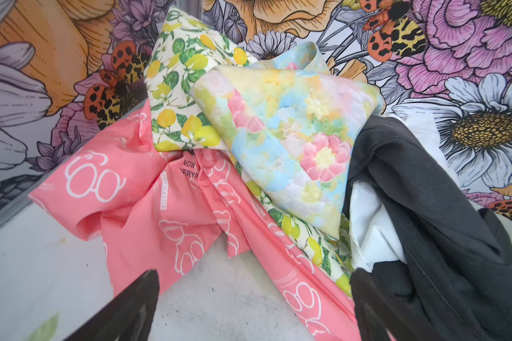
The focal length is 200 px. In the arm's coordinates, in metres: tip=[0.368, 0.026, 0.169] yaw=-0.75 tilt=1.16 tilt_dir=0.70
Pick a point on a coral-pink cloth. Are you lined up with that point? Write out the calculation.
Coral-pink cloth: pixel (152, 206)
Spot straight below the gripper: (213, 315)
Offset right in the image ~ -0.073 m
Offset up in the image ~ 0.068 m
Image right, in the arm's axes = (cos(yaw), sin(yaw)) = (cos(-0.75), sin(-0.75)) = (0.732, -0.682)
Image up, in the arm's axes = (-sin(yaw), cos(yaw)) = (0.682, 0.732)
Move = offset right * image right + offset up * image up = -0.073 * (0.732, -0.682) + 0.068 * (0.682, 0.732) = (-0.007, 0.100) m
New position = tip + move = (0.368, 0.026) + (-0.007, 0.100) = (0.361, 0.126) m
Distance to move = sqrt((-0.007)**2 + 0.100**2) = 0.100 m
Lined up (within 0.02 m)? 0.100 >= 0.02, so no
